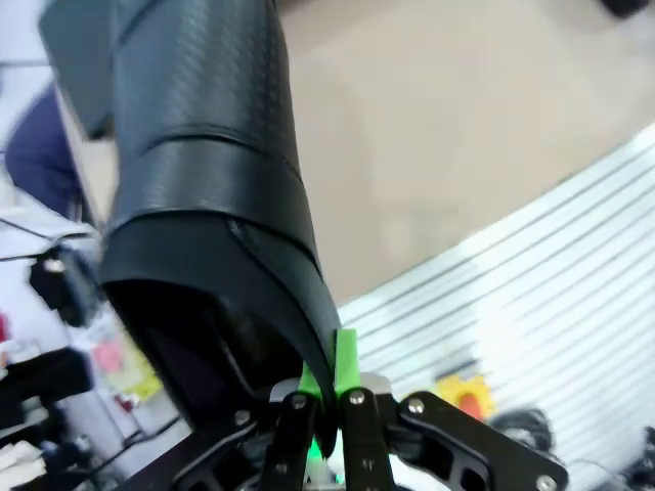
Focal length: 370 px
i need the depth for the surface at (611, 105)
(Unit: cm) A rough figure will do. about 34 cm
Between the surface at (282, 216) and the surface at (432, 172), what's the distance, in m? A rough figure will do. about 0.33 m
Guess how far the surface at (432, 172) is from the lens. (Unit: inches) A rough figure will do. about 16 in
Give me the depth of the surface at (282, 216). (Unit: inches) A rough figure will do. about 4 in
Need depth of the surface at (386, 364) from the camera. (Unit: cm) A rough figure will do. about 58 cm
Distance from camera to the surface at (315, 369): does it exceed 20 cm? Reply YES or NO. NO
